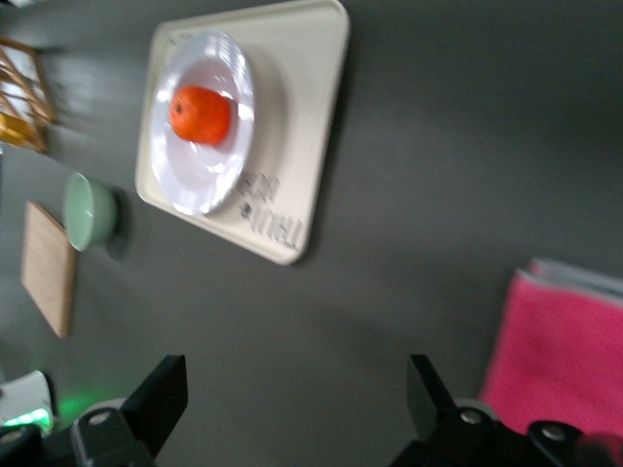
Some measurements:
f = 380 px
Prompt: Planning a pinch grasp: is the orange at (200, 114) narrower than the 20 cm finger gap? Return a boolean.
Response: True

Prompt: If I'm looking through this camera, how far away is the tray at (267, 214)? Use a full sentence.
Response: From where the picture was taken, the tray at (267, 214) is about 43.0 cm away.

Prompt: Is the pale green bowl at (93, 224) nearer the camera than the orange at (200, 114), or is it the reverse? Use a full sentence.
Response: Depth-wise, of the pale green bowl at (93, 224) and the orange at (200, 114), the nearer is the orange.

Prompt: What's the camera depth reading for the cutting board at (49, 260)? Use a full sentence.
Response: The image puts the cutting board at (49, 260) at a depth of 92.0 cm.

Prompt: Along the viewing direction, how far away is the white plate at (196, 174)? Use a full sentence.
Response: In this image, the depth of the white plate at (196, 174) is roughly 51.7 cm.

